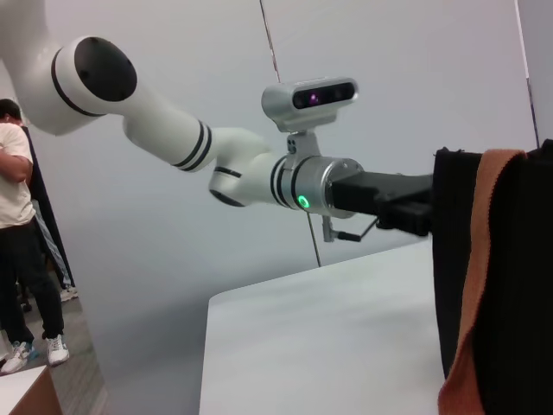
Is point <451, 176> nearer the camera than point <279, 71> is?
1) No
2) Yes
2

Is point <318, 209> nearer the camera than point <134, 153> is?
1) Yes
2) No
1

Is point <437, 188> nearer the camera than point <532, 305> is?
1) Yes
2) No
2

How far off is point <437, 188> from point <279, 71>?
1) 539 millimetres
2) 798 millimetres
1

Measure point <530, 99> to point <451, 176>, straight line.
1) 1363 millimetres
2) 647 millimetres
2

